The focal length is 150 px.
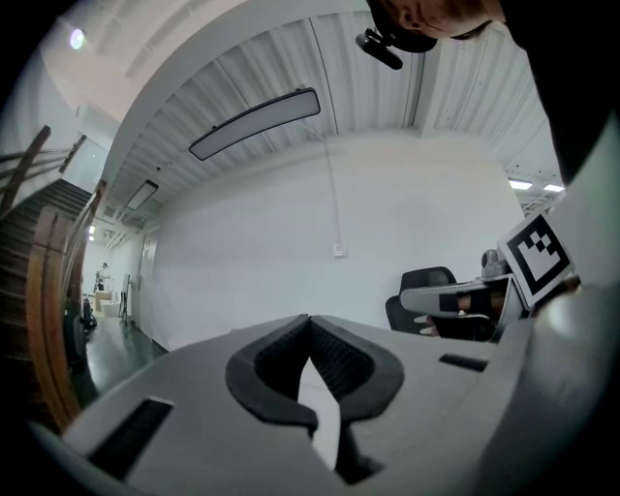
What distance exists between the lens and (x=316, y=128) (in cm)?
132.0

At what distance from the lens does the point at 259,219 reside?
1376 millimetres

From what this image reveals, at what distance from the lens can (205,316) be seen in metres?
1.241

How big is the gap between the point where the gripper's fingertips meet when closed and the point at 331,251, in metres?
1.002

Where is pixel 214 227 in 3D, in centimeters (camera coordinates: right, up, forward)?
(-109.5, 22.4, 154.5)

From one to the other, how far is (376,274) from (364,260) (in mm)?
132

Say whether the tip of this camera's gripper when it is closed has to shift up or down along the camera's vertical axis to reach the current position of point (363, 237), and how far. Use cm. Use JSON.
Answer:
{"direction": "up", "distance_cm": 11.7}

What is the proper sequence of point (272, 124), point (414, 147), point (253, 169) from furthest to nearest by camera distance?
point (253, 169) → point (414, 147) → point (272, 124)

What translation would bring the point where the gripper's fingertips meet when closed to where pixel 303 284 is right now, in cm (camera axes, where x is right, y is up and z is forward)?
(-3.7, -23.6, 97.1)

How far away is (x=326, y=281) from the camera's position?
1.042 metres

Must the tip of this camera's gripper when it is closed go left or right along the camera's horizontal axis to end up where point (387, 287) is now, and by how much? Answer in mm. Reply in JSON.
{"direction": "right", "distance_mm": 541}

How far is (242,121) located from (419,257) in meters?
1.691

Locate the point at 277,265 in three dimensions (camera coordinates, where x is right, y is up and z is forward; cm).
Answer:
(-24.8, -16.3, 118.2)

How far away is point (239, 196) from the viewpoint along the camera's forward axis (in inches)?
61.51

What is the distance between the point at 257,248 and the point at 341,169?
1.095m

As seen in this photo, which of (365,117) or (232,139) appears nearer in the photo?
(232,139)

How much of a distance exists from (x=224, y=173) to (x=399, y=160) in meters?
2.204

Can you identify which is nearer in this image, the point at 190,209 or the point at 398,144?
the point at 398,144

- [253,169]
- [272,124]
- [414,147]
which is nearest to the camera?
[272,124]

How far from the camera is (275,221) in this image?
1.315 meters

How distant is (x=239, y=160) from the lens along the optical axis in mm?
1655

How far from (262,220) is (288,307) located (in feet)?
2.739

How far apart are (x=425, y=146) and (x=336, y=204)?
4.051 feet

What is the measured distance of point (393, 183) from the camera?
3.634 ft

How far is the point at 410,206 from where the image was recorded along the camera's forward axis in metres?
1.017

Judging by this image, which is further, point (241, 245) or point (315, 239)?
point (241, 245)

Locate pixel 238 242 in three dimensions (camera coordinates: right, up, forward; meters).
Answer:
(-0.681, 0.035, 1.368)
